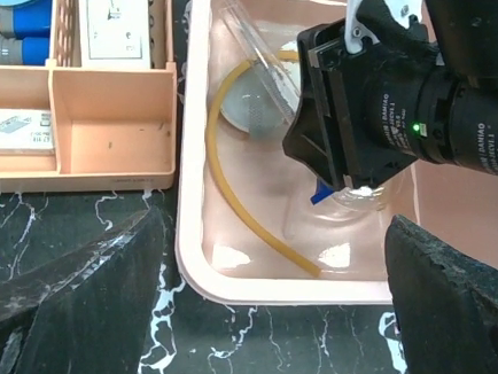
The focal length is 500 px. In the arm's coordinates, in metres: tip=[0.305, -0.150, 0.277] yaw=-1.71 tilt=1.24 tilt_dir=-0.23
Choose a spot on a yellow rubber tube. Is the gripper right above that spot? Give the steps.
Yellow rubber tube: at (224, 187)
Spot straight below the gripper: (218, 276)
Offset right in the image ≈ 0.020 m
Offset up in the image ≈ 0.090 m
Image right, in the arm's axes = (cos(yaw), sin(yaw)) = (cos(-1.71), sin(-1.71)) = (-0.139, -0.990)
Image up, in the arm's axes = (-sin(yaw), cos(yaw)) = (0.990, -0.139)
Move = offset right × image right + offset up × image up = 0.020 × (-0.139, -0.990) + 0.090 × (0.990, -0.139) = (0.086, -0.032) m
New position = tip + move = (0.305, -0.150) + (0.086, -0.032) = (0.391, -0.182) m
Distance to move = √(0.086² + (-0.032)²) = 0.092 m
Lined up (within 0.02 m)? 0.092 ≥ 0.02, so no
